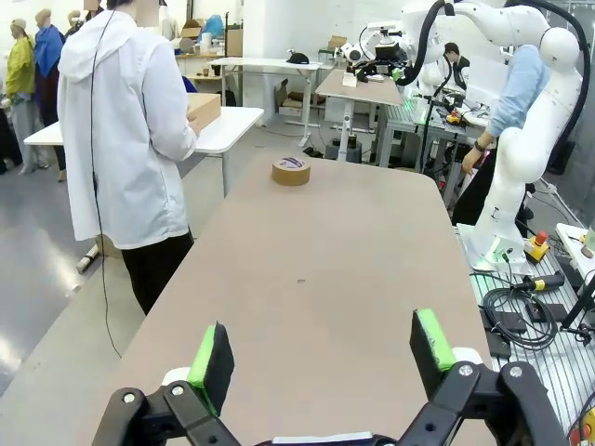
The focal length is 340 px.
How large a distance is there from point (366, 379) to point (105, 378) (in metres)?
1.317

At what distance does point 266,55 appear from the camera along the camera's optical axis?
11.560 feet

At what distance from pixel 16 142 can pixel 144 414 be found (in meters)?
4.082

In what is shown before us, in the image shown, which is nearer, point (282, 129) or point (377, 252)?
point (377, 252)

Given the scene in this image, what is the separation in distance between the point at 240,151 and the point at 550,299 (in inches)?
121.78

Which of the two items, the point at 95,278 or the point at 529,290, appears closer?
the point at 529,290

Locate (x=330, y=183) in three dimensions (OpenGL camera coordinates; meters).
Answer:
(0.101, 0.124, -0.962)

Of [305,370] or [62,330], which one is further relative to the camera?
[62,330]

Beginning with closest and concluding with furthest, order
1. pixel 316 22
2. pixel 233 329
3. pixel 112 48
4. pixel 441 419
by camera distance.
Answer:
1. pixel 441 419
2. pixel 233 329
3. pixel 112 48
4. pixel 316 22

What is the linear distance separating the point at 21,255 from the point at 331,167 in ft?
7.257

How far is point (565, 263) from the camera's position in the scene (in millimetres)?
1243

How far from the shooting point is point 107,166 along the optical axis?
74.0 centimetres

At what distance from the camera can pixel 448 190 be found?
93.45 inches

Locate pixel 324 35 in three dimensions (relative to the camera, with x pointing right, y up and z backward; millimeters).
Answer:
(389, 2523, -3952)

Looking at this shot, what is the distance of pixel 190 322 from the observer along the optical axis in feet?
1.726

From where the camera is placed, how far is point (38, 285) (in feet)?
5.318

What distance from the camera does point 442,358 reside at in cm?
9.7

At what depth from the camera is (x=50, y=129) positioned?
1367mm

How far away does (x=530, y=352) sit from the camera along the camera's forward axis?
64.1 centimetres

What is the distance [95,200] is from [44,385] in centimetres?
107.4

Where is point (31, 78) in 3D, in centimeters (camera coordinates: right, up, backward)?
(-245.4, 137.7, -220.0)

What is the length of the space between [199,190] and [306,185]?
1914 millimetres

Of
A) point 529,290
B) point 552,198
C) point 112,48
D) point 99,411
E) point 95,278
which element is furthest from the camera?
point 552,198
